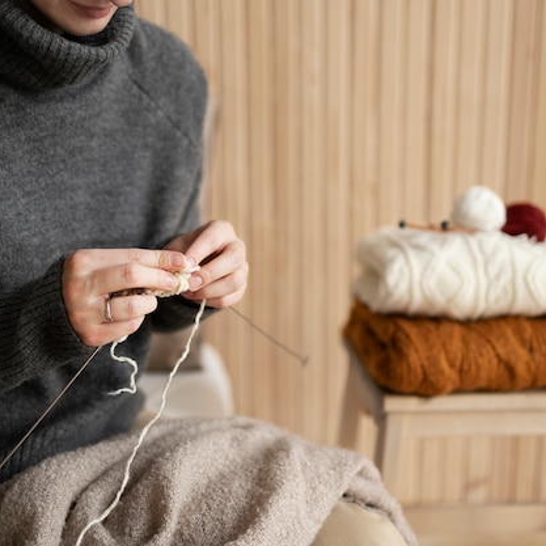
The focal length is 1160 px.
What distance separates the white ball of yarn at (479, 210) from the camera? Answer in a sentence. In this image, the depth of the white ball of yarn at (479, 210) is roughly 4.7 ft.
What distance separates the surface at (7, 208) from the camera? Answer in a sentence. In this image, the depth of the surface at (7, 208) is roughly 4.0 ft.
What distance separates the surface at (254, 244) from the camera? Answer in a sentence. In this image, the depth of the surface at (254, 244) is roughly 6.1 ft.
